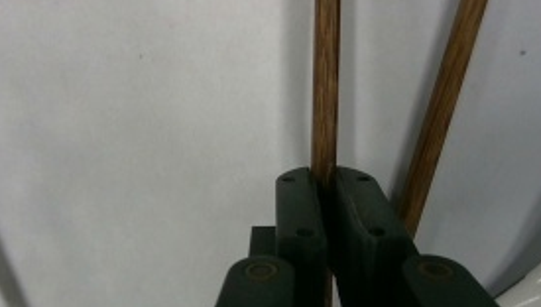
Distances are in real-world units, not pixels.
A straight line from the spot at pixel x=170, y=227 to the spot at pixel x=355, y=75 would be 6.8 cm long.
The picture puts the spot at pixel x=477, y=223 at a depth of 11.8 cm.
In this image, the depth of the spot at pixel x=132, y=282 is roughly 13.4 cm.
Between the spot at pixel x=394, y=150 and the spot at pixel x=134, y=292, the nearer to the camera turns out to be the spot at pixel x=394, y=150.
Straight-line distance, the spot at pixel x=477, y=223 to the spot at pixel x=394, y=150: 3.3 cm.
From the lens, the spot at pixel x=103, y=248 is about 13.1 cm away.
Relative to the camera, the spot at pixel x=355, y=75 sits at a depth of 10.9 cm.
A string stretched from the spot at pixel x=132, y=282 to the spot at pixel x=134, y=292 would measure 0.4 cm.
